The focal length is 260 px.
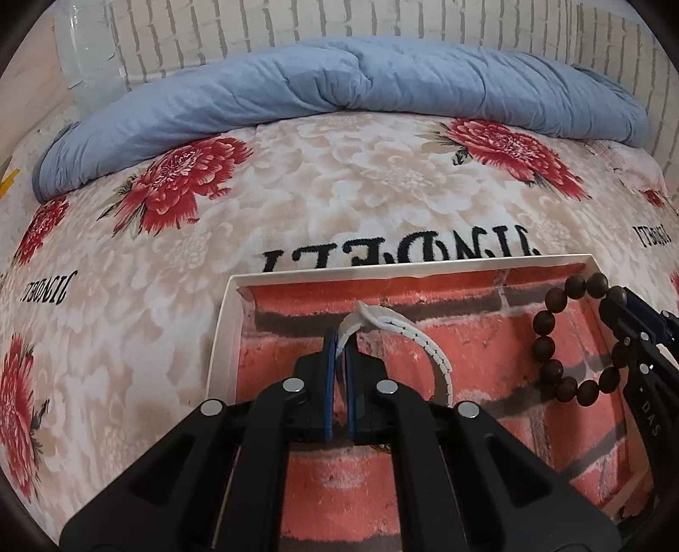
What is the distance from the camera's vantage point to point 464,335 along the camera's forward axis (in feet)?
0.556

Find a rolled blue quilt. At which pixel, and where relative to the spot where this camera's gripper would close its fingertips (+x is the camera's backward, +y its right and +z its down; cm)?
[340, 85], offset (-25.4, 0.1, -36.4)

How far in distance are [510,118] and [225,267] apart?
60.0 centimetres

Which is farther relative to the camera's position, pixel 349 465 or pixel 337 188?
pixel 337 188

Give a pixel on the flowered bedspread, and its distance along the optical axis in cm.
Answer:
(340, 183), 28.6 cm

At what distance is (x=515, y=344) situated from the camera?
0.160m

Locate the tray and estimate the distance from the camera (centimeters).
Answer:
(221,336), 14.7 centimeters

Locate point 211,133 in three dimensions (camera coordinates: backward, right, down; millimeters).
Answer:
(-418, -249, -267)

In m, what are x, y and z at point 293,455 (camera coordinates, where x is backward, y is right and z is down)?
(-0.126, -0.027, 0.110)

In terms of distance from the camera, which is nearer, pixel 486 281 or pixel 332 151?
pixel 486 281

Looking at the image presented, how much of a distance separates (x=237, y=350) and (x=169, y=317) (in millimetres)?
80

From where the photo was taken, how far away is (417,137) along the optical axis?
36.5 centimetres

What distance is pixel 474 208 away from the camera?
0.249m

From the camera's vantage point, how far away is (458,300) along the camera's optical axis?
0.187 meters

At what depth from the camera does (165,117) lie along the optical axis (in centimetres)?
36.9

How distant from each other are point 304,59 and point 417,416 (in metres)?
0.537

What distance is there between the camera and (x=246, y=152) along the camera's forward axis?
366mm

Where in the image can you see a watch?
[408,332]

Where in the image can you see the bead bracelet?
[552,370]

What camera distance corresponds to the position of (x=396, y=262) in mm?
215

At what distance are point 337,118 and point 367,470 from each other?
1.619 ft

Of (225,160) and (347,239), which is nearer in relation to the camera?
(347,239)
